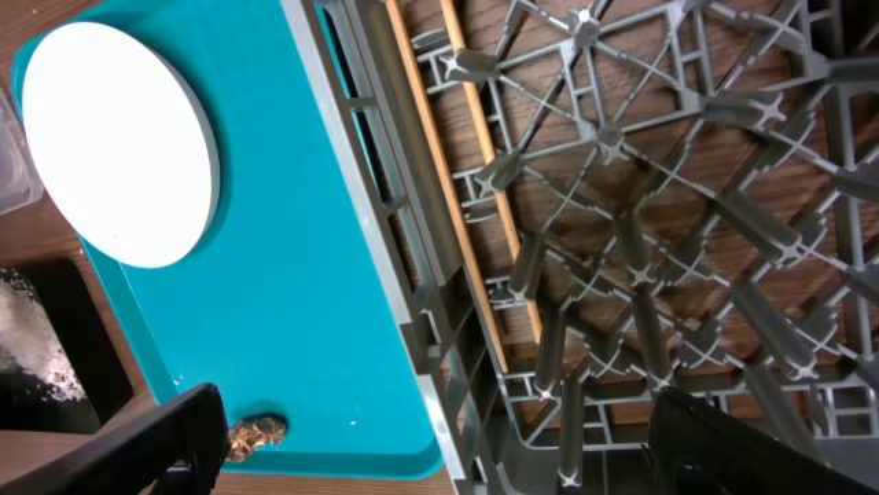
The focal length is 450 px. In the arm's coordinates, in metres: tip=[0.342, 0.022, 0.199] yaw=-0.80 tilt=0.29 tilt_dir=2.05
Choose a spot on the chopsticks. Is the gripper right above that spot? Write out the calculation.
Chopsticks: at (453, 206)
Going straight down, the gripper lands at: (528, 196)
Error right in the picture ≈ -0.042 m
Error up in the picture ≈ -0.005 m
Picture right, in the arm's axes = (cos(yaw), sin(yaw)) = (cos(-0.80), sin(-0.80)) = (0.697, -0.717)
Picture up, in the arm's axes = (-sin(yaw), cos(yaw)) = (0.717, 0.697)
Move = error right × picture right + error up × picture up = -0.042 × (0.697, -0.717) + (-0.005) × (0.717, 0.697) = (-0.033, 0.027) m
Target = tip + move = (0.342, 0.022) + (-0.033, 0.027) = (0.309, 0.049) m
Length of the move = √((-0.033)² + 0.027²) = 0.043 m
Lined up (within 0.02 m)? 0.043 ≥ 0.02, so no
